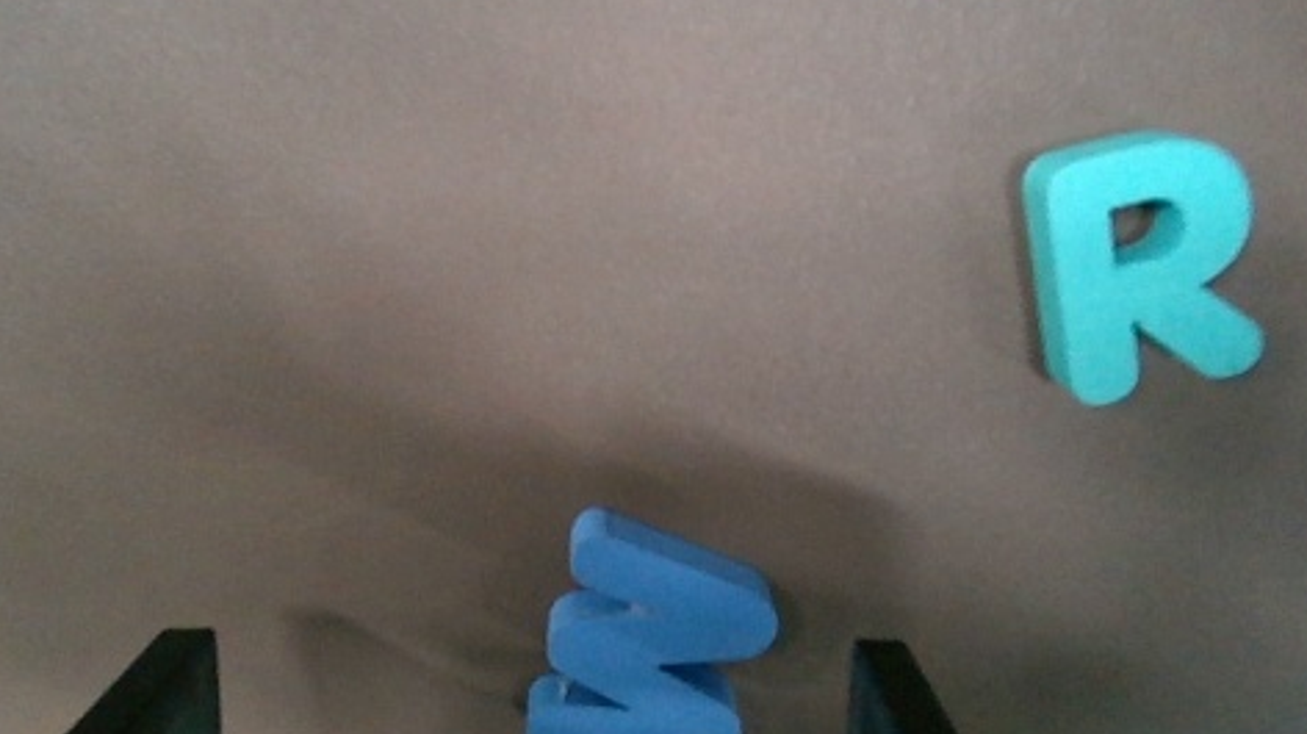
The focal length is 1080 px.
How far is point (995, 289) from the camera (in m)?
0.145
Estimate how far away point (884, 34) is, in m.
0.135
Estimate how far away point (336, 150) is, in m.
0.140
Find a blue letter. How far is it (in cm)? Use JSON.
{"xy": [1103, 289], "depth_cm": 13.7}
